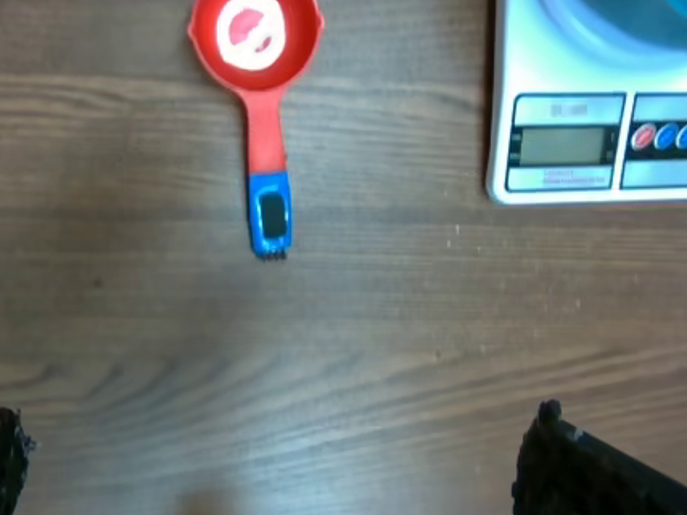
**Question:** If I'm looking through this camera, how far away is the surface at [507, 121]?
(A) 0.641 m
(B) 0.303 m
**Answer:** (B) 0.303 m

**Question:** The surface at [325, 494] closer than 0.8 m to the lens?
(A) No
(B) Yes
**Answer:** (B) Yes

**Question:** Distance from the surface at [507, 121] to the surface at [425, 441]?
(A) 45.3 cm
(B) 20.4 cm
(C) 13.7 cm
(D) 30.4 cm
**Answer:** (B) 20.4 cm

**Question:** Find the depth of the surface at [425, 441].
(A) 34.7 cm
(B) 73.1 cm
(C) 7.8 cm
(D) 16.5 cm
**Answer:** (A) 34.7 cm

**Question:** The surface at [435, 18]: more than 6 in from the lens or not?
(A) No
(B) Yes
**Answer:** (B) Yes

